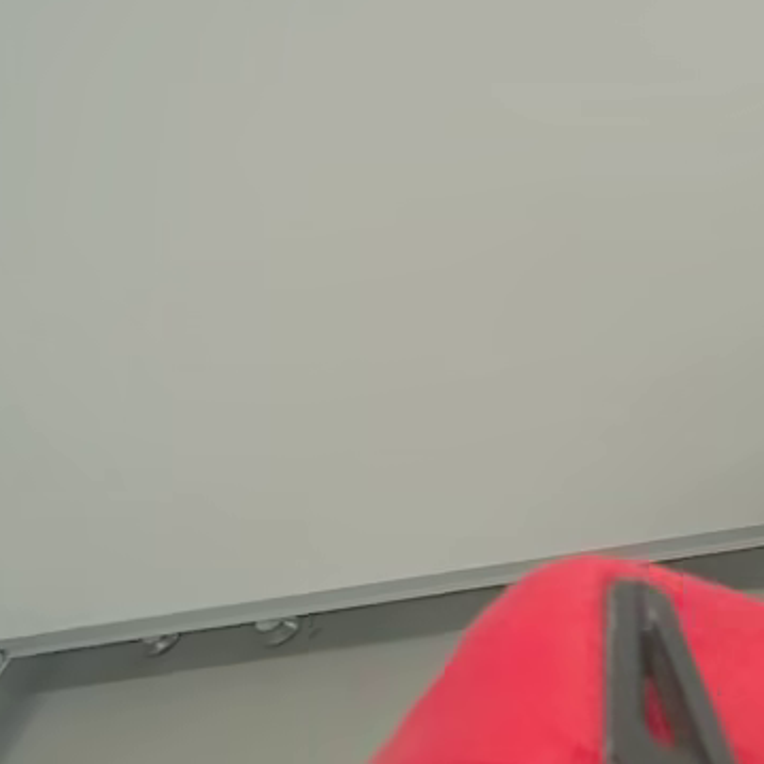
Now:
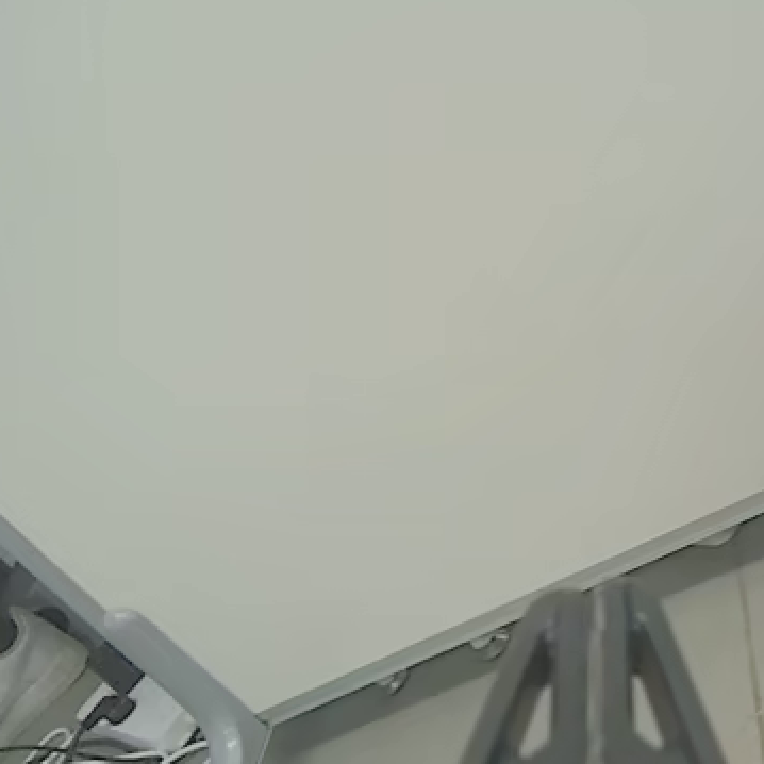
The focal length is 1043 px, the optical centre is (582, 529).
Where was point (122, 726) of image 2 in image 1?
out of view
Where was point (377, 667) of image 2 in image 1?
[146, 624]
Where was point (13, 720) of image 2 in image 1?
out of view
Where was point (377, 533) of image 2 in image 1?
[185, 485]
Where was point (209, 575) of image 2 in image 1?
out of view
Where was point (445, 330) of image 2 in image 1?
[317, 298]
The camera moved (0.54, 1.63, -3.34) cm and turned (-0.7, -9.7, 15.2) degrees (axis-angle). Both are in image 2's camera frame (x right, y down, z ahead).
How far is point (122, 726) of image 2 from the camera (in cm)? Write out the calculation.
Match in image 1: out of view, so can't triangulate
Estimated depth ≈ 126.9 cm
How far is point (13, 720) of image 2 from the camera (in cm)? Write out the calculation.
Match in image 1: out of view, so can't triangulate
Estimated depth ≈ 146.1 cm
